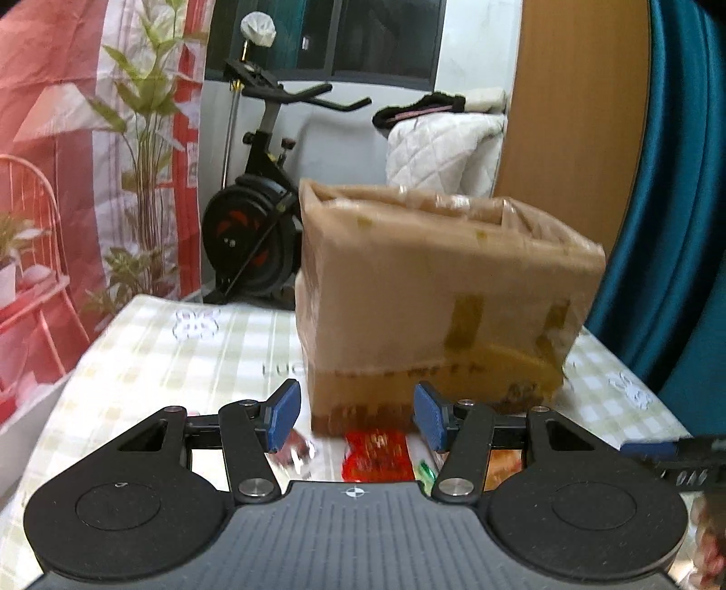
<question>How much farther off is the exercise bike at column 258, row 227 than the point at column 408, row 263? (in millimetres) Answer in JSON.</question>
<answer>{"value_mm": 916}</answer>
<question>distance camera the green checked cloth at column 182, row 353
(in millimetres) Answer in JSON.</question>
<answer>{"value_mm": 387}</answer>
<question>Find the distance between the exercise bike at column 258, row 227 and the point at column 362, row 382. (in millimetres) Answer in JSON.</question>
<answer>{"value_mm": 994}</answer>
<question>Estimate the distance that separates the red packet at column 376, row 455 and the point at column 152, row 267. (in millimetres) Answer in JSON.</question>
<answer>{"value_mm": 843}</answer>
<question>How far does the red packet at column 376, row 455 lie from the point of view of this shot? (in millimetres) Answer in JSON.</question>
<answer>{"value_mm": 290}</answer>
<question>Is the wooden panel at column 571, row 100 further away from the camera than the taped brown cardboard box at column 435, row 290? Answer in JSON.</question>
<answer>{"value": true}</answer>
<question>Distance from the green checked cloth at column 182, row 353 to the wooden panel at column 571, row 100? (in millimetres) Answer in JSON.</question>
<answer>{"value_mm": 887}</answer>
